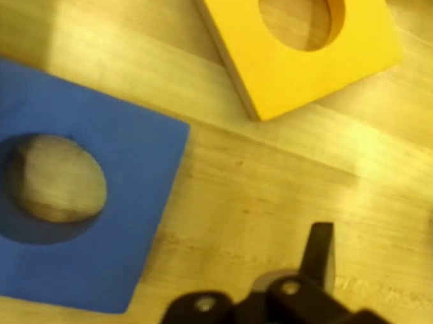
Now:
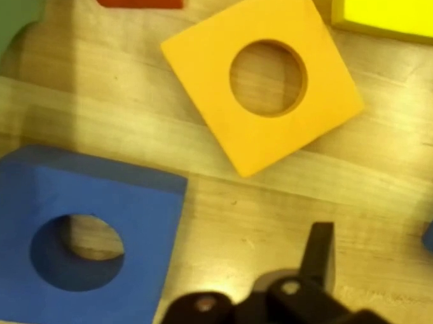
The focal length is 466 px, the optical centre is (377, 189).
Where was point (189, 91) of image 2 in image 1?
[209, 2]
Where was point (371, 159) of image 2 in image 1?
[397, 128]
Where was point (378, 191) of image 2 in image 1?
[402, 166]
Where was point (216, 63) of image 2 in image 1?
out of view
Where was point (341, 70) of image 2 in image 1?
[382, 8]
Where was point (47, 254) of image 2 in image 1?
out of view
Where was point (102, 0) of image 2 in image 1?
out of view
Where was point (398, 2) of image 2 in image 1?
out of view
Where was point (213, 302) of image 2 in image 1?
on the gripper
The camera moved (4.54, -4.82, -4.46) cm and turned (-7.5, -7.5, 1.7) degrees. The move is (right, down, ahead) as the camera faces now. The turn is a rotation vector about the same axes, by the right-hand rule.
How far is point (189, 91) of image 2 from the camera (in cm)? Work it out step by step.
Same point in image 1: (209, 2)
Lens distortion: small
With the camera's turn undone = (209, 2) rotated by (7.5, 7.5, -1.7) degrees = (261, -60)
Shift in y = -60 - 91 = -151 px
Pixels from centre = -60 - 189 = -249 px
Depth = (focal length × move down - pixels from centre × move ahead) / shift = (466 × (-4.82) - (-249) × (-4.46)) / (-151) = (-2246.12 - 1110.54) / (-151) = -3356.66 / (-151) = 22.2 cm
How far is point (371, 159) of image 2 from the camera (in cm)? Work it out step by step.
Same point in image 1: (397, 128)
Lens distortion: small
With the camera's turn undone = (397, 128) rotated by (7.5, 7.5, -1.7) degrees = (457, 62)
Shift in y = 62 - 159 = -97 px
Pixels from centre = 62 - 189 = -127 px
Depth = (focal length × move down - pixels from centre × move ahead) / shift = (466 × (-4.82) - (-127) × (-4.46)) / (-97) = (-2246.12 - 566.42) / (-97) = -2812.54 / (-97) = 29.0 cm
